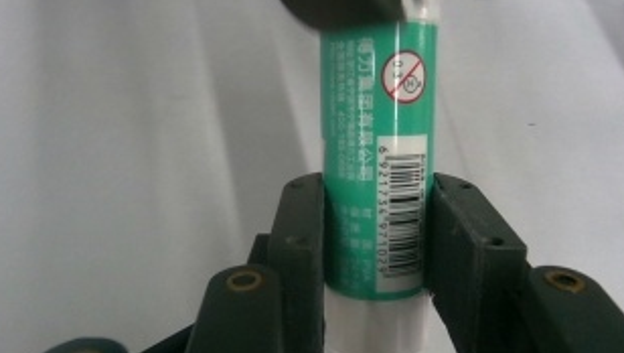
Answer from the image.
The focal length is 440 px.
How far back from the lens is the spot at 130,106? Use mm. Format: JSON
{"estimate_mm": 156}
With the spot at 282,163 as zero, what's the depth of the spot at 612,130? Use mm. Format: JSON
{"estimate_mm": 29}
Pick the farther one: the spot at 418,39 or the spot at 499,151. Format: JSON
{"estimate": "spot at 499,151"}
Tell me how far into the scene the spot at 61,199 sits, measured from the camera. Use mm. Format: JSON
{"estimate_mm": 140}
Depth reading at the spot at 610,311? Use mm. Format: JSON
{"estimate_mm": 55}
